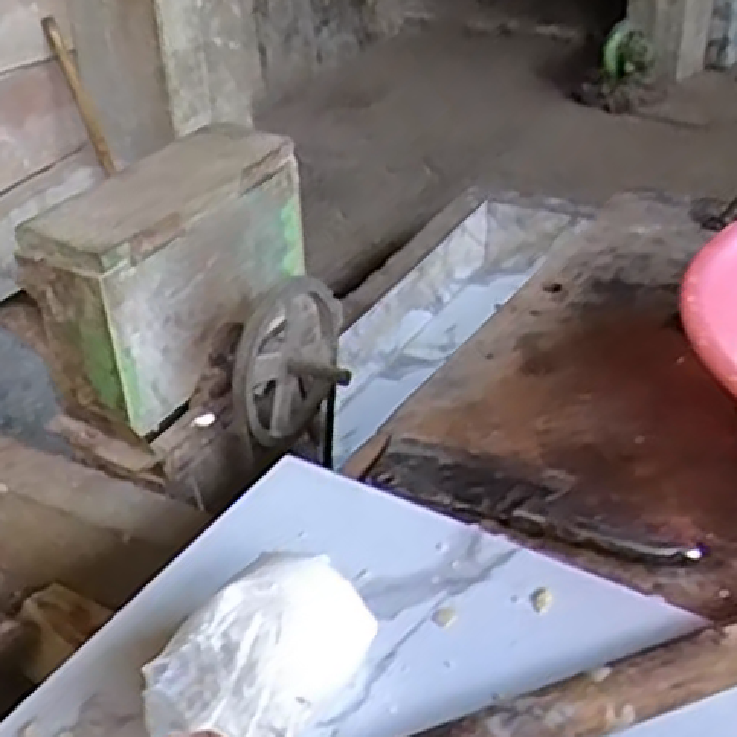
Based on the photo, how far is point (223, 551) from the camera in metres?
0.759

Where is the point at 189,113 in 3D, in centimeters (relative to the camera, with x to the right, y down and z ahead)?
(-35.1, -50.1, 199.0)

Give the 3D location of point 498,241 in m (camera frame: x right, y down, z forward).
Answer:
(0.335, -0.329, 2.696)

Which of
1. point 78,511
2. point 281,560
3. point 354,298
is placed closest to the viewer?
point 281,560

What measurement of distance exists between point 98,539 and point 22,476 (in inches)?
5.28

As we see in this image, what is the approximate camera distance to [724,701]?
60.6 centimetres

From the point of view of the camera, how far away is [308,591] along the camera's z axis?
2.000ft

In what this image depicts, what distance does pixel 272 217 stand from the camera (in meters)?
1.238

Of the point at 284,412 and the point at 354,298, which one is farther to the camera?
the point at 354,298

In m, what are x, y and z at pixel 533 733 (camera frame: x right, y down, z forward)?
(0.089, 0.198, 0.567)

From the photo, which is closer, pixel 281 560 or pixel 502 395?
pixel 281 560

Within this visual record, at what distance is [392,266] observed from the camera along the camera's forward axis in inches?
92.90

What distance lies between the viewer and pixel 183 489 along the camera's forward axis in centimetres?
116.0

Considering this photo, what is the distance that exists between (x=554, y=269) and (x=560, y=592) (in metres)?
0.473

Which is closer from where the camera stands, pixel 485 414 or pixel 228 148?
pixel 485 414

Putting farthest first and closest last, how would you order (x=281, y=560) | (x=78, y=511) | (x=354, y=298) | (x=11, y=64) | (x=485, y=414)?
(x=354, y=298) > (x=11, y=64) > (x=78, y=511) > (x=485, y=414) > (x=281, y=560)

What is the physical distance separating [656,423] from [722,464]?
0.066m

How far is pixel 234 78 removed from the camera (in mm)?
2040

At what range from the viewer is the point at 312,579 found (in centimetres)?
61.7

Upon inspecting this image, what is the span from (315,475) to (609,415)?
24.7cm

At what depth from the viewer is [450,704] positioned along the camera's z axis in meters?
0.621

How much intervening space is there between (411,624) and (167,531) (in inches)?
19.17

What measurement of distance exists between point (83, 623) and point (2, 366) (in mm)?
877
